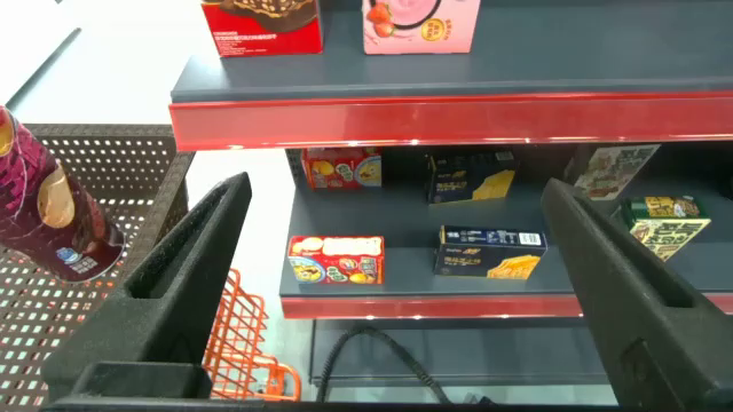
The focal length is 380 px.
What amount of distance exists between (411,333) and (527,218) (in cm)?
42.6

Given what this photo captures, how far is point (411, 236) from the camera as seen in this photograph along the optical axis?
68.1cm

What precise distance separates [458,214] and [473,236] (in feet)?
0.462

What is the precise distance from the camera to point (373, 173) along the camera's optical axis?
0.714 meters

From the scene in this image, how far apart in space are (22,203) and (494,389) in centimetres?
100.3

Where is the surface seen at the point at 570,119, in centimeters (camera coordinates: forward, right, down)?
(30.4, 16.8, -7.4)

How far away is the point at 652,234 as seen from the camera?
554 mm

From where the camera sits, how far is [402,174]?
766 millimetres

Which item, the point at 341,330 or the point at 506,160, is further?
the point at 341,330

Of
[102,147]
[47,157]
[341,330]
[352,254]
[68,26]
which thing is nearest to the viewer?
[47,157]

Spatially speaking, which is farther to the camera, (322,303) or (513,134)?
(322,303)

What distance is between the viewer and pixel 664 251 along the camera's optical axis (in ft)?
1.938

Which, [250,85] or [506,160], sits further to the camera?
[506,160]

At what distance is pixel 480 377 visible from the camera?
89.5 cm

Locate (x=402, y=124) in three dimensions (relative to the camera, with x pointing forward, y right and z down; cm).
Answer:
(30.8, 3.1, -7.0)

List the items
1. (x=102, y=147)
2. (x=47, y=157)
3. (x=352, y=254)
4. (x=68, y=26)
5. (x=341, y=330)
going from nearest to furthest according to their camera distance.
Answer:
(x=47, y=157)
(x=102, y=147)
(x=352, y=254)
(x=341, y=330)
(x=68, y=26)

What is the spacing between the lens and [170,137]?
0.363 m

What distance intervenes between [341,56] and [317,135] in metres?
0.078

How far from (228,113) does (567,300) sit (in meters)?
0.598

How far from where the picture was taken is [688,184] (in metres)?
0.764

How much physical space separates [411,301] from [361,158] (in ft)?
0.875

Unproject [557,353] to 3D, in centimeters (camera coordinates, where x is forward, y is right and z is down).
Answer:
(93.4, 48.1, 35.9)

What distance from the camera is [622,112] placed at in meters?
0.301
